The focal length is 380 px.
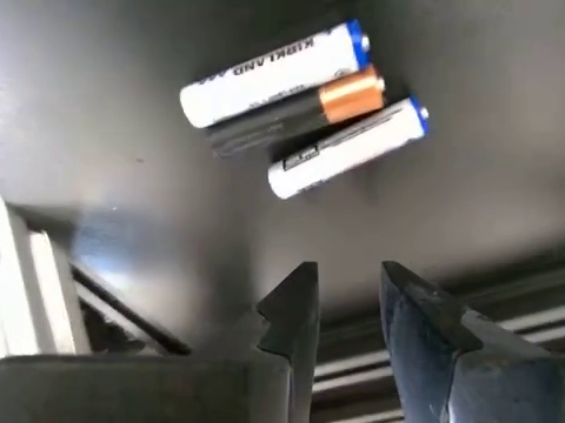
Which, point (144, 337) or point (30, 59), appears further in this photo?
point (144, 337)

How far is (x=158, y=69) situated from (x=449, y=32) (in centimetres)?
6.9

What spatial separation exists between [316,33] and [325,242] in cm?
6.7

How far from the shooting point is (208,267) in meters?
0.138

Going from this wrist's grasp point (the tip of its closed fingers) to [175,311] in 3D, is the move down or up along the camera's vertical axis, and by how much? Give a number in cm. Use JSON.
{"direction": "down", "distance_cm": 2.1}

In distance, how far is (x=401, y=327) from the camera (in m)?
0.084

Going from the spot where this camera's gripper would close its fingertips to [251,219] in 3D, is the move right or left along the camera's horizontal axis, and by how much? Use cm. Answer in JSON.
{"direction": "left", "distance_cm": 2.8}

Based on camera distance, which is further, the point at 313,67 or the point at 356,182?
the point at 356,182

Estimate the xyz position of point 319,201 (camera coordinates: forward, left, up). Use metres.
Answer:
(0.117, -0.012, 0.003)

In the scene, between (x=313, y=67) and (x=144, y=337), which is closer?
(x=313, y=67)

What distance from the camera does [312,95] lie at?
8.4cm

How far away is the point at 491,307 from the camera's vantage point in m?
0.141

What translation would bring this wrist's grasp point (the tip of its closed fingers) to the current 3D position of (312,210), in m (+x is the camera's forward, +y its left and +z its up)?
(0.012, 0.009, 0.020)

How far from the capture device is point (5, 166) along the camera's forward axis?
0.368 ft

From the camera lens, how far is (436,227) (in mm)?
124

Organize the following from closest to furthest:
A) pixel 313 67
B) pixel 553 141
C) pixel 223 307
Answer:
pixel 313 67
pixel 553 141
pixel 223 307

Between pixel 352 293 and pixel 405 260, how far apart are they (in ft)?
0.083

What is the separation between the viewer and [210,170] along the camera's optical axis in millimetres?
111

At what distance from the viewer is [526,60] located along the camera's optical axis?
3.55 inches

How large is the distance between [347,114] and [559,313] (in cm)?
11.6

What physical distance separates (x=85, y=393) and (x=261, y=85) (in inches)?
2.55

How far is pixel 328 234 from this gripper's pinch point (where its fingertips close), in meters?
0.022

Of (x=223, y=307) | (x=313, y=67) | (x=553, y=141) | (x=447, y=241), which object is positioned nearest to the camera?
(x=313, y=67)

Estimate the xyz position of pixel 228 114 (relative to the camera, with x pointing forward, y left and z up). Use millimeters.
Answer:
(87, 12, 22)

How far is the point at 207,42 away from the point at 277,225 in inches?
2.26

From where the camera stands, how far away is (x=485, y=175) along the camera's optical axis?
11.2 cm

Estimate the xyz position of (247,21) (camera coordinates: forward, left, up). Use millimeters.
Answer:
(86, 8, 42)
